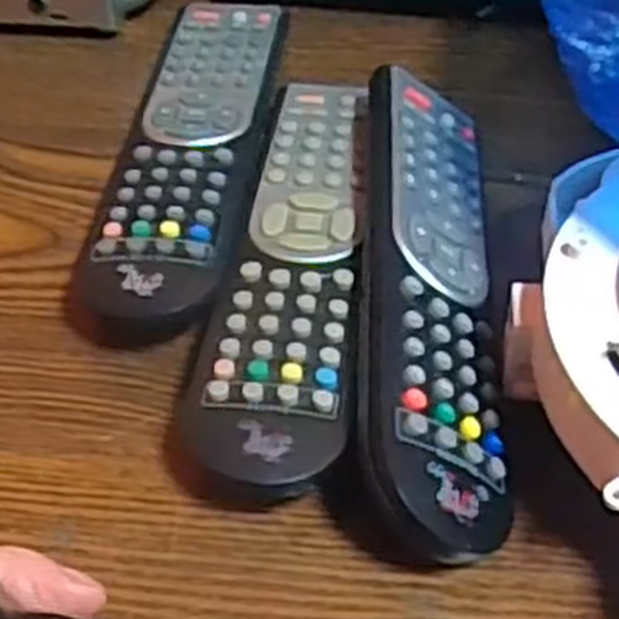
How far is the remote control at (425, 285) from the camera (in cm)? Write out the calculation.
Opposite edges: (397, 65), (444, 564)
Physical span parallel to the image plane ~ 16.1 cm
Span in the image = sqrt((444 - 397)**2 + (564 - 65)**2) = 501 px
Focal length ~ 1070 px
Depth = focal length * physical span / span in the image = 1070 * 16.1 / 501 = 34.4 cm
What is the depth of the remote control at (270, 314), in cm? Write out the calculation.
Opposite edges: (296, 84), (270, 495)
Physical span parallel to the image plane ~ 13.9 cm
Span in the image = sqrt((296 - 270)**2 + (495 - 84)**2) = 412 px
Depth = focal length * physical span / span in the image = 1070 * 13.9 / 412 = 36.1 cm
